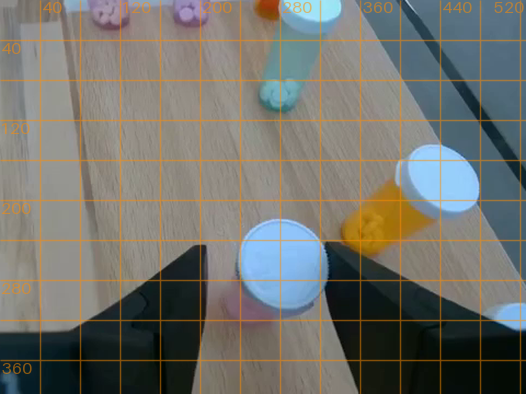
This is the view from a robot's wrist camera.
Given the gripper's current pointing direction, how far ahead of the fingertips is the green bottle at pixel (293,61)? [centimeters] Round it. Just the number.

8

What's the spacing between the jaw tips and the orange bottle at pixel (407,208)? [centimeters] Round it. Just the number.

6

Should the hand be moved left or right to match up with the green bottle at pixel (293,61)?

right

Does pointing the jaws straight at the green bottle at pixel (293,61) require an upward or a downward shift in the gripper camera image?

up

